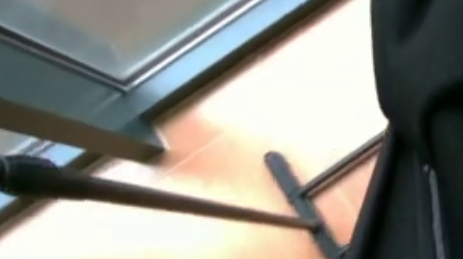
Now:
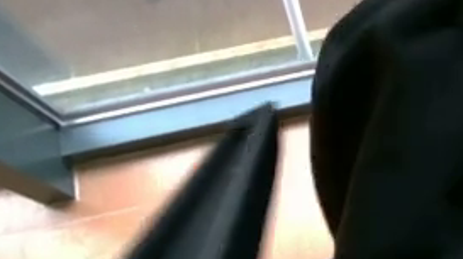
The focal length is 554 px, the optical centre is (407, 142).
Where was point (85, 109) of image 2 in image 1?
[136, 70]
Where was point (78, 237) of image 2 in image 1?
[182, 179]
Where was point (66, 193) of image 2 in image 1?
[158, 146]
